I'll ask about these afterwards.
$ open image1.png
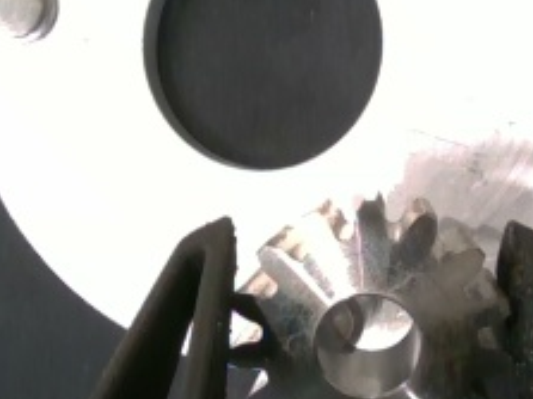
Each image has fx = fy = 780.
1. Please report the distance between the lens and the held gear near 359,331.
It's about 11.3 cm away.
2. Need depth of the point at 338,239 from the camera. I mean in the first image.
The point at 338,239 sits about 11.1 cm away.
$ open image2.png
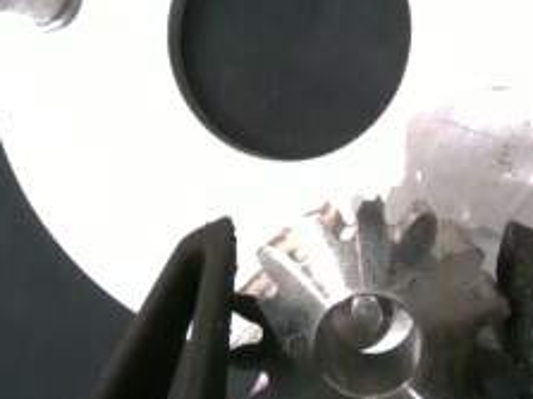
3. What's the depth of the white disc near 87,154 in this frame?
17.3 cm.
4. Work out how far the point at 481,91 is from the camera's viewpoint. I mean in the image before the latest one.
15.2 cm or so.
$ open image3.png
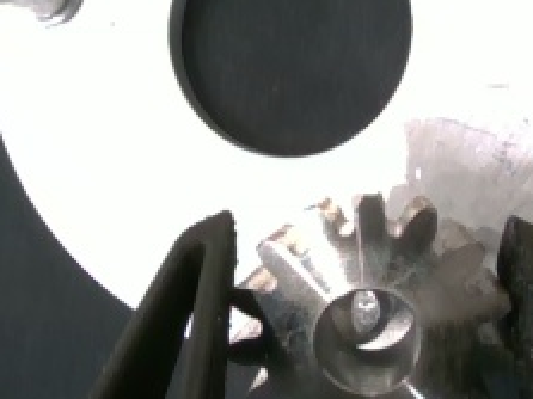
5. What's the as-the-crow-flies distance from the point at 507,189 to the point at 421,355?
approx 5.8 cm
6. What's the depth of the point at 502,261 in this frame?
I'd estimate 12.7 cm.
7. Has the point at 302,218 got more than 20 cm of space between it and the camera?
No.
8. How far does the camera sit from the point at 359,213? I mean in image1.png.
Depth: 11.2 cm.
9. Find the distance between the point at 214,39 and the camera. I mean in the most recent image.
Close to 16.9 cm.
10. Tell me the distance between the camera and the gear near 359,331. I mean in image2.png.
Around 11.3 cm.
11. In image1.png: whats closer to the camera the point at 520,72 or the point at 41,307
The point at 520,72 is in front.
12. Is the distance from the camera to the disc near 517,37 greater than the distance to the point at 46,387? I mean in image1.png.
No.
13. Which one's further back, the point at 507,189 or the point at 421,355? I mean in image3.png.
Looks like the point at 507,189.
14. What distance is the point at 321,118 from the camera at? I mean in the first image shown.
Close to 16.5 cm.
